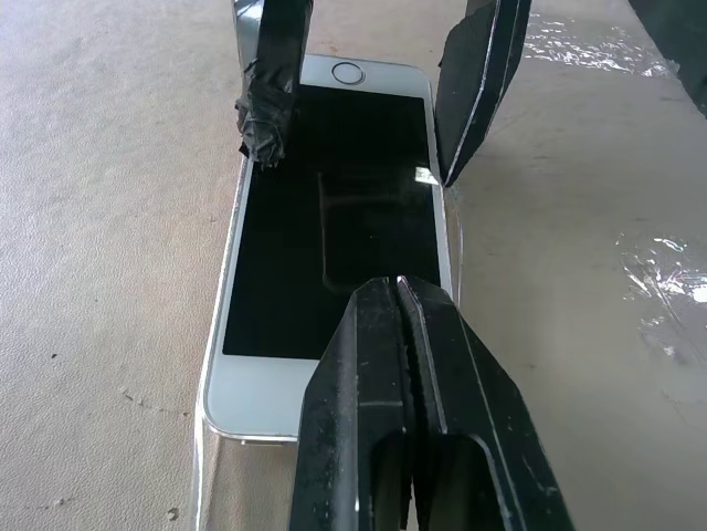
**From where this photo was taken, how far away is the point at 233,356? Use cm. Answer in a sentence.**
From the look of it, the point at 233,356 is 9.7cm from the camera.

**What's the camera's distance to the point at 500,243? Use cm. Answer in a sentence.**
The depth of the point at 500,243 is 13.7cm.

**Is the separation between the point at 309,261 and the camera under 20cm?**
yes

